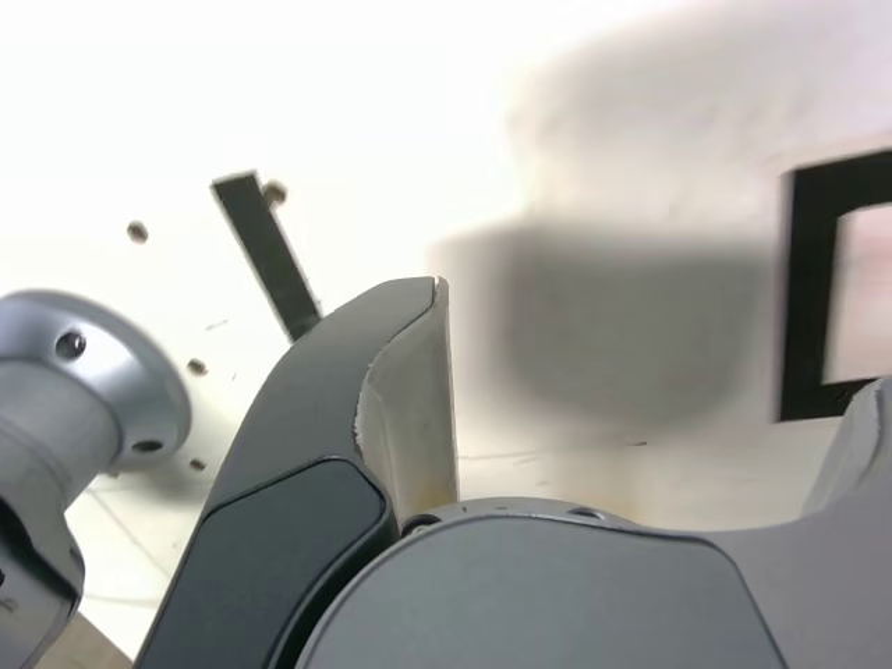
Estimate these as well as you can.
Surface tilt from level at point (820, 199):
0 degrees
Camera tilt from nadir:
34 degrees
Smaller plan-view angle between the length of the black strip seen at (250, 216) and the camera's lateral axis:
73 degrees
